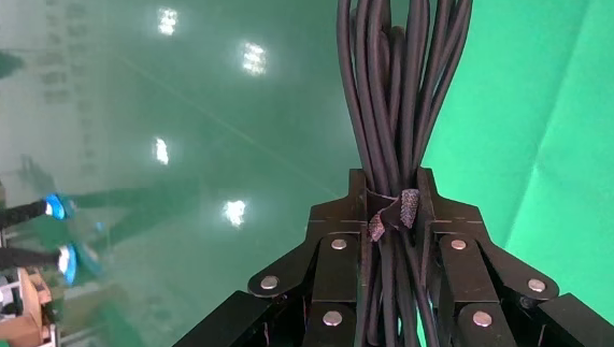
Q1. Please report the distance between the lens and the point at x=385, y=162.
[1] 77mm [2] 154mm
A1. [2]

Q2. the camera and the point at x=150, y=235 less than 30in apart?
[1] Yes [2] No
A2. [2]

